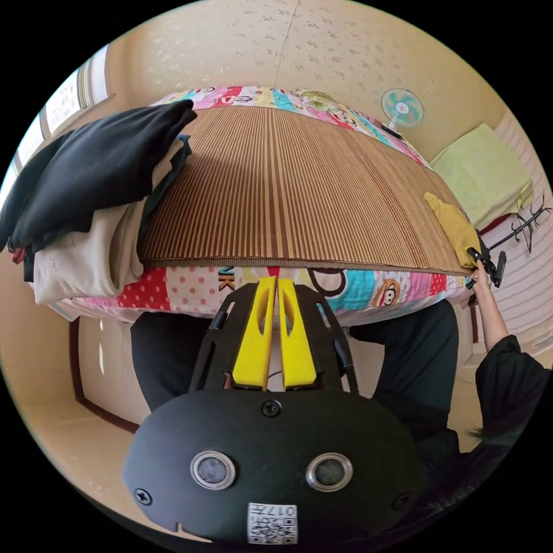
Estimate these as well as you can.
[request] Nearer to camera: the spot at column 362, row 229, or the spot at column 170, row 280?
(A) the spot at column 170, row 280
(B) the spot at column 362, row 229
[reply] A
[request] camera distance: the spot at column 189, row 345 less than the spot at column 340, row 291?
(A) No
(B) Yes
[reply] B
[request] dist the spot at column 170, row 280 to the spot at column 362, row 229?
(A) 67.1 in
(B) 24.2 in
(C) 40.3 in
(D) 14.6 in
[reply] D
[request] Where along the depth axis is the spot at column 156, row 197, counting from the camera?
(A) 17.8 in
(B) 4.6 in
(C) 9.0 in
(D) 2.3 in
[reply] C
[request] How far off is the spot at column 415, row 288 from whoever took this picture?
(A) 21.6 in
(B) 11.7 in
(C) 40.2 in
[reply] B
